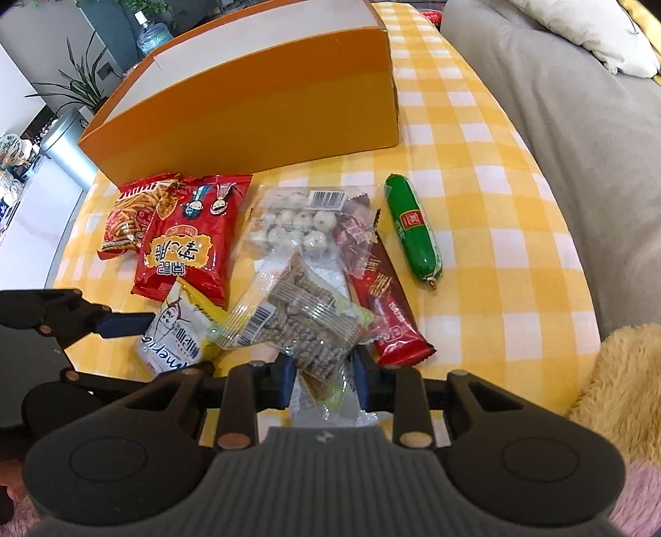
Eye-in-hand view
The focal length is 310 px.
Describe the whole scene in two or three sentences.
Several packaged snacks lie on a table with a yellow and white checked cloth, in front of an open orange box. Black gripper parts fill the bottom of the view. A grey sofa with cushions is on the right, and a plant and a water bottle are in the background.
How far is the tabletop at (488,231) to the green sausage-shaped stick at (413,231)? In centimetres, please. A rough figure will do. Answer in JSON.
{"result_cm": 6}
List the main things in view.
There are red snack packets, a yellow and white packet, clear packets, a dark red wrapper, a green sausage-shaped item, an orange box, a checked tablecloth, a sofa, a plant and a black gripper.
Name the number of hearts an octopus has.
An octopus has three hearts.
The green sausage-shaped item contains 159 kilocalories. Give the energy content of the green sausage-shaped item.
The green sausage-shaped item contains 159 kilocalories.
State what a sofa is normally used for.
Sitting or lounging on.
